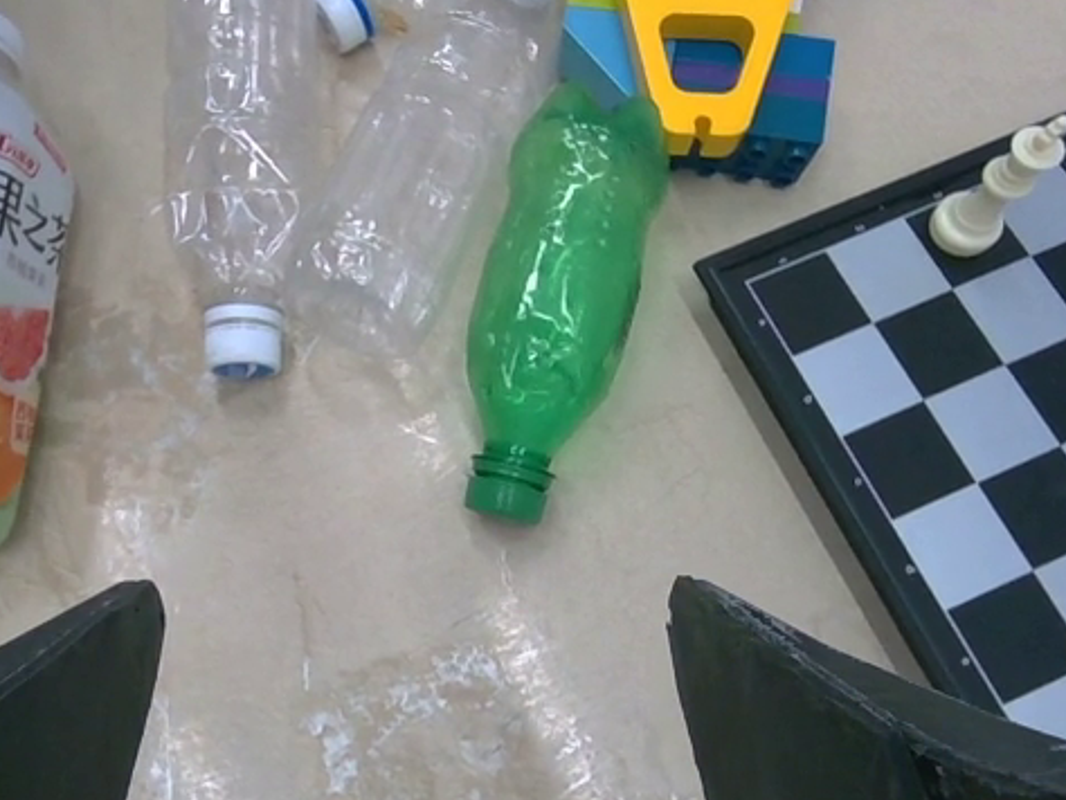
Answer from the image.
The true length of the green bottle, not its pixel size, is 153 millimeters.
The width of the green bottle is 57 millimeters.
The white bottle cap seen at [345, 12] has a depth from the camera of 393 millimeters.
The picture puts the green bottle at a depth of 311 millimeters.
